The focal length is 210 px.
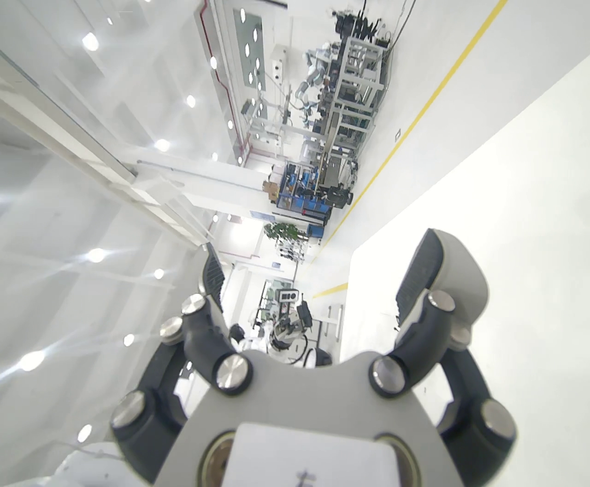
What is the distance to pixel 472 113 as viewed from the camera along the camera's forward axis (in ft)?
4.540

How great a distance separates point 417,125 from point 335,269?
2556mm

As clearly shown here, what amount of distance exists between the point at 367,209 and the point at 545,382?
9.310ft

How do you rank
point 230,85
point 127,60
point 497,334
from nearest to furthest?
point 497,334 < point 127,60 < point 230,85

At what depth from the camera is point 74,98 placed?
3135 mm

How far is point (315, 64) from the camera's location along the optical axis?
3.560m

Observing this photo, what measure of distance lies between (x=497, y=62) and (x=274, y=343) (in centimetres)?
196.3

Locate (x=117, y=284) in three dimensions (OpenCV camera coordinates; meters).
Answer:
(-4.335, 1.250, 4.567)

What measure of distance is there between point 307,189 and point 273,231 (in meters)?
1.829

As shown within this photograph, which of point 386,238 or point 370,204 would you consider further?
point 370,204

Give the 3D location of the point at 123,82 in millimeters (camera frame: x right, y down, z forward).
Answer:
(-3249, -2498, 3518)

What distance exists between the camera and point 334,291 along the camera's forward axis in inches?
136.81

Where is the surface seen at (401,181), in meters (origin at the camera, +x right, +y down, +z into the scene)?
(0.920, -0.486, 2.117)

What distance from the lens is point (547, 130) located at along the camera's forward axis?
0.248 m

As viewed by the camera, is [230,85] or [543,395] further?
[230,85]

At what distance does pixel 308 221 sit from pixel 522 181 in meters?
5.203

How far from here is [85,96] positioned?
3.130m

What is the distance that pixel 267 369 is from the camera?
61mm

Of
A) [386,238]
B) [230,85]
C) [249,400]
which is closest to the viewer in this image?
[249,400]

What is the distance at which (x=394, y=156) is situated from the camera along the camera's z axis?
248.9 cm

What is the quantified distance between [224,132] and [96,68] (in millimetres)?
3060

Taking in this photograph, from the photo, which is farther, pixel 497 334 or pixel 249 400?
pixel 497 334

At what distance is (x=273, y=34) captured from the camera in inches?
208.55
